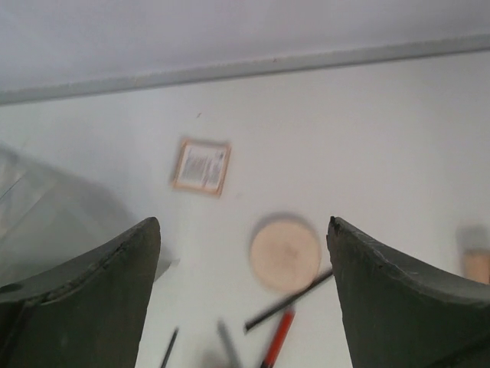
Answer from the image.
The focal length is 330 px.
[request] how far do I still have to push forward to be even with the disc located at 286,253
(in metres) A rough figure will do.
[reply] Still 0.11 m.
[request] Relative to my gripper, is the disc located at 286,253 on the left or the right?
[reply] The disc located at 286,253? right.
